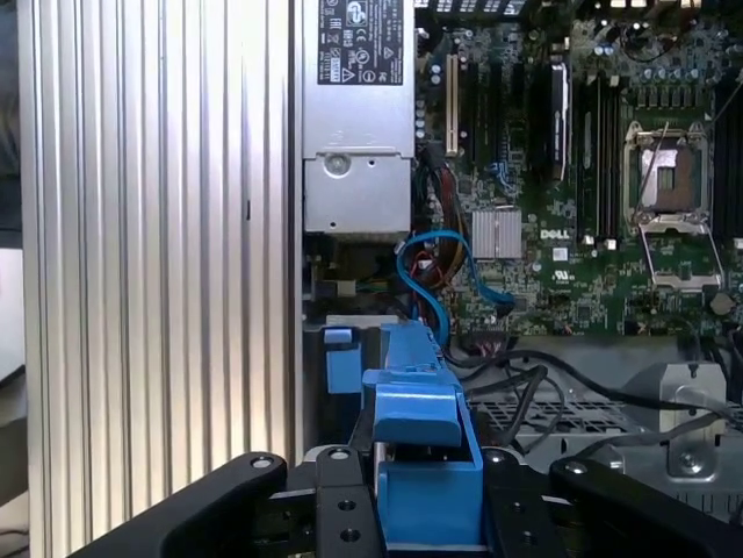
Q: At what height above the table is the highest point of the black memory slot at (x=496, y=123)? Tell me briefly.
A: Its top is 2.2cm up.
